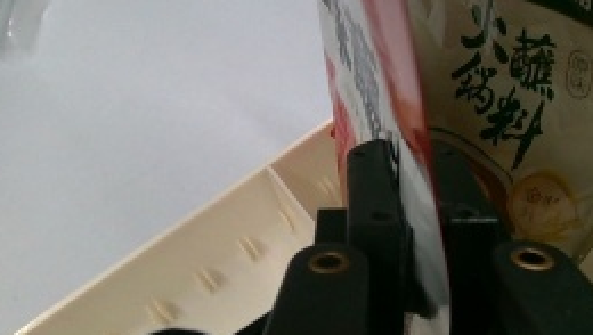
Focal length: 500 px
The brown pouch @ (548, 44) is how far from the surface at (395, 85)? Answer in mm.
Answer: 99
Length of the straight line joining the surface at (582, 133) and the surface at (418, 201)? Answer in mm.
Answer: 106
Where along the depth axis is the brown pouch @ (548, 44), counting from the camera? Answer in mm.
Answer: 144
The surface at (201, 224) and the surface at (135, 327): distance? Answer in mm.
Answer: 60
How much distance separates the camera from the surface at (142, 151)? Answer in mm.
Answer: 319
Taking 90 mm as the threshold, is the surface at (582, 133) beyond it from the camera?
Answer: yes
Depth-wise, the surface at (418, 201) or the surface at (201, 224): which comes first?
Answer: surface at (418, 201)
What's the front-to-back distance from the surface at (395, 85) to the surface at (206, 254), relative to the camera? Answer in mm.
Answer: 168
